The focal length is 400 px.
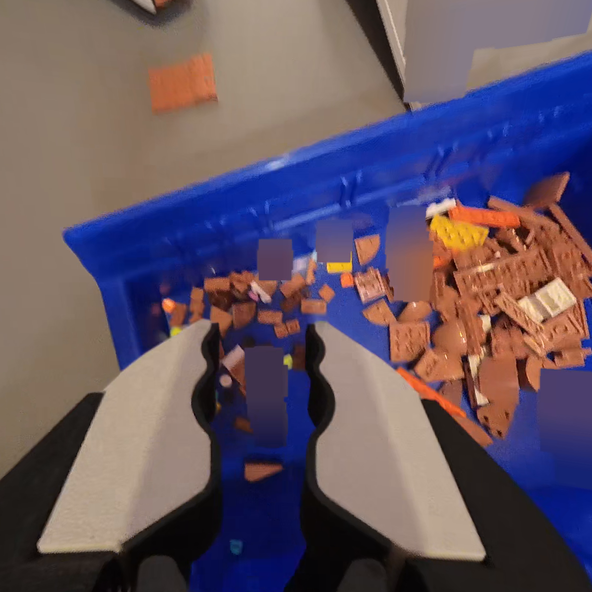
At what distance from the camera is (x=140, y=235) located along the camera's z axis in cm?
19.4

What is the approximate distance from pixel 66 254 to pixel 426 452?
0.290 meters

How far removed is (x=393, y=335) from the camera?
25.8cm

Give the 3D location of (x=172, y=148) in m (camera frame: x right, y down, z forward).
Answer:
(-0.090, -0.102, 0.299)

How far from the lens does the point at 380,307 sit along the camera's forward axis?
0.856ft

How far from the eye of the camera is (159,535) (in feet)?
0.193

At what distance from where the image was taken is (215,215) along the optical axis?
0.658 feet

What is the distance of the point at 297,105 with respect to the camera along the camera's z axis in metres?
0.301

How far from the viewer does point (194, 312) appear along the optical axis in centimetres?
26.7

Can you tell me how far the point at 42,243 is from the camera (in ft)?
0.946

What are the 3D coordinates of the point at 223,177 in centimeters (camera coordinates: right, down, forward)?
(-3.3, -5.0, 18.2)

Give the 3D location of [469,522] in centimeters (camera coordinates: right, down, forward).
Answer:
(2.9, 3.9, 6.6)

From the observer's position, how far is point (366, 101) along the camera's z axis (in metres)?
0.299
